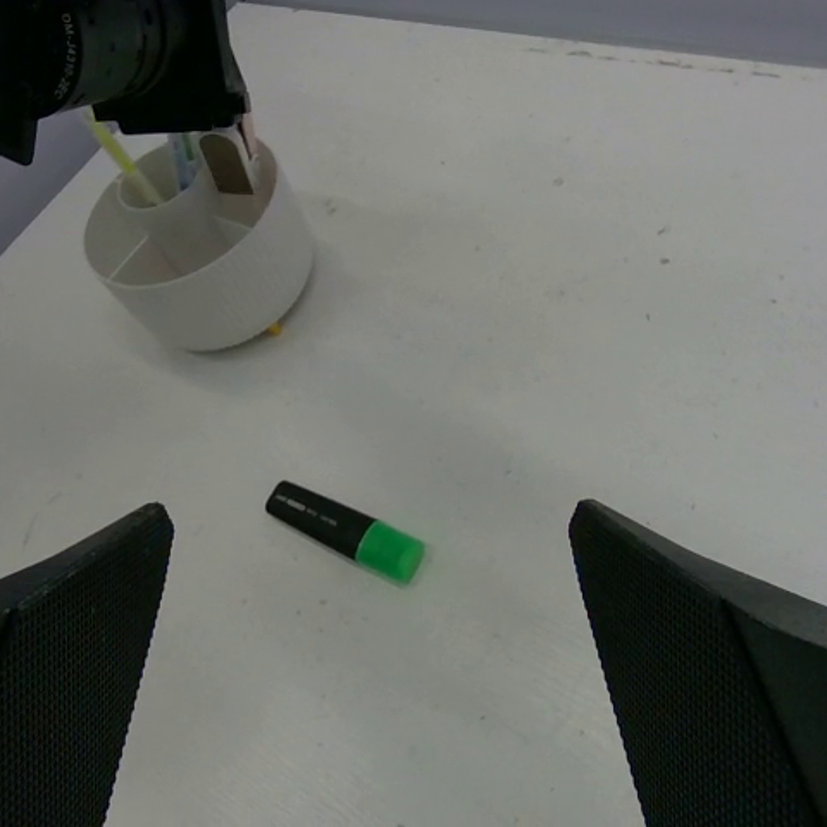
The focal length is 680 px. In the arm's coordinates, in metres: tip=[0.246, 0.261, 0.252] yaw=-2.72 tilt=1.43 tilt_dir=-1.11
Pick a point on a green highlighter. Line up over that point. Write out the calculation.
Green highlighter: at (345, 531)
Going straight down, the gripper lands at: (504, 692)
Gap right in the image ≈ -0.082 m
Gap up in the image ≈ 0.089 m
Image right, in the arm's axes = (cos(yaw), sin(yaw)) = (cos(-2.72), sin(-2.72)) = (-0.912, -0.409)
Image up, in the arm's axes = (-sin(yaw), cos(yaw)) = (0.409, -0.912)
Move = gap right × image right + gap up × image up = -0.082 × (-0.912, -0.409) + 0.089 × (0.409, -0.912) = (0.111, -0.048) m
Goal = tip + move = (0.246, 0.261) + (0.111, -0.048) = (0.357, 0.213) m
Distance to move = √(0.111² + (-0.048)²) = 0.121 m
Lined up before moving (within 0.02 m)? 0.121 ≥ 0.02, so no
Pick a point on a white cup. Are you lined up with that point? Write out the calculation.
White cup: at (217, 285)
Going straight down, the gripper lands at: (504, 692)
Gap right in the image ≈ -0.148 m
Gap up in the image ≈ 0.239 m
Image right, in the arm's axes = (cos(yaw), sin(yaw)) = (cos(-2.72), sin(-2.72)) = (-0.912, -0.409)
Image up, in the arm's axes = (-sin(yaw), cos(yaw)) = (0.409, -0.912)
Move = gap right × image right + gap up × image up = -0.148 × (-0.912, -0.409) + 0.239 × (0.409, -0.912) = (0.233, -0.157) m
Goal = tip + move = (0.246, 0.261) + (0.233, -0.157) = (0.479, 0.104) m
Distance to move = √(0.233² + (-0.157)²) = 0.281 m
Lined up (within 0.02 m)? 0.281 ≥ 0.02, so no
